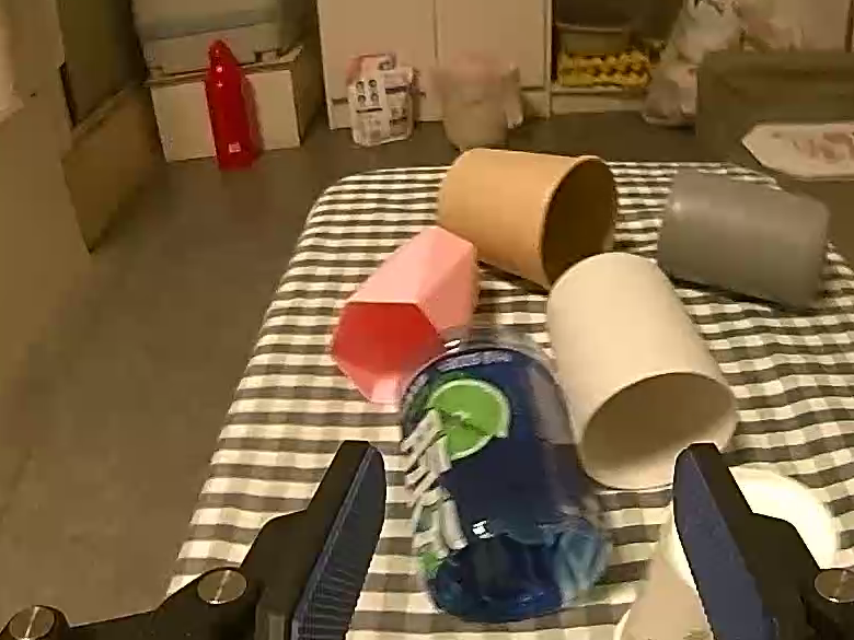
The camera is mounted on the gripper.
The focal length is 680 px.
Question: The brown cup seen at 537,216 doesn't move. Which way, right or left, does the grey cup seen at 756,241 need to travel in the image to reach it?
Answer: Left.

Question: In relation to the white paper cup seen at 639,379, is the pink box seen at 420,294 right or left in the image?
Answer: Left.

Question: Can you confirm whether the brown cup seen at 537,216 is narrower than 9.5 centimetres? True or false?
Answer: True.

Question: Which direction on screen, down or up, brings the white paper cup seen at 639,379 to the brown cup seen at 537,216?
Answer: Up.

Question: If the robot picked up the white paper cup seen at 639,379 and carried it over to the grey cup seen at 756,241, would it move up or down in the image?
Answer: Up.

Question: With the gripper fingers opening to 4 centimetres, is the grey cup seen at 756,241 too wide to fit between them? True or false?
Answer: True.

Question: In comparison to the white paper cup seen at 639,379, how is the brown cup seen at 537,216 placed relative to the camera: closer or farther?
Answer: Farther.

